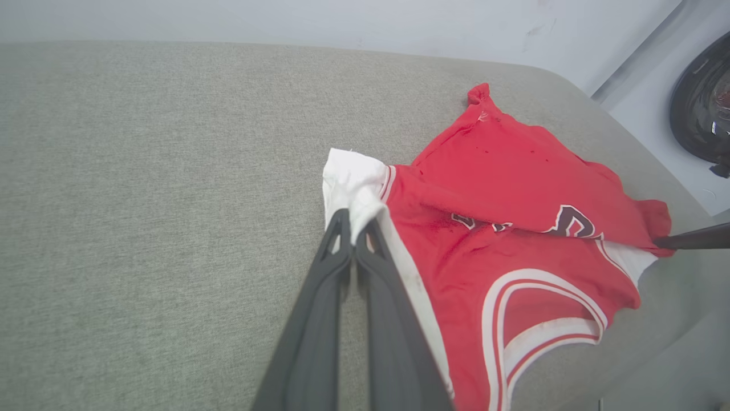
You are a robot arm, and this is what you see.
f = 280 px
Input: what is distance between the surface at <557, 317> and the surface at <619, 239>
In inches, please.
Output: 5.3 inches
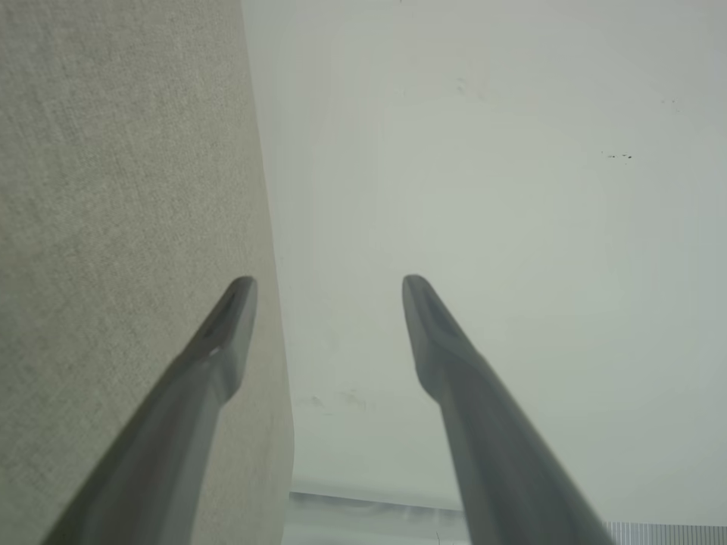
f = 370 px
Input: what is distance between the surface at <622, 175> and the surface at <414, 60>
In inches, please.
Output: 14.5 inches
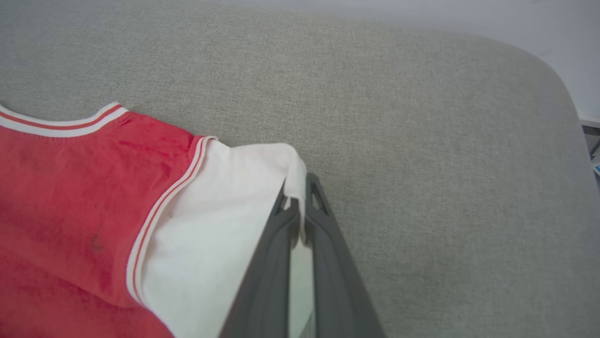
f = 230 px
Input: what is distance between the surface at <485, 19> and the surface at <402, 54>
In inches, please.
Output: 10.3 inches
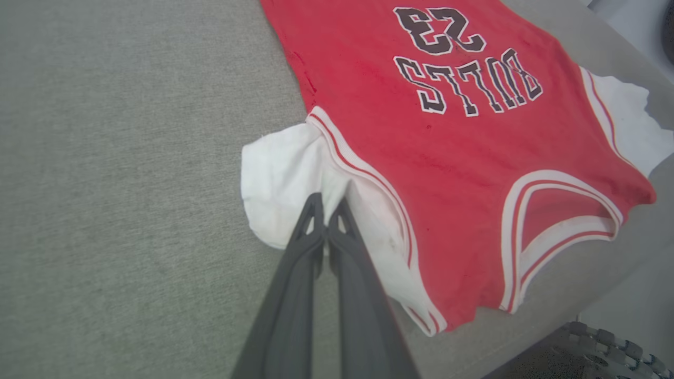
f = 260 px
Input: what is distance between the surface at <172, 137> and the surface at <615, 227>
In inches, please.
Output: 14.2 inches
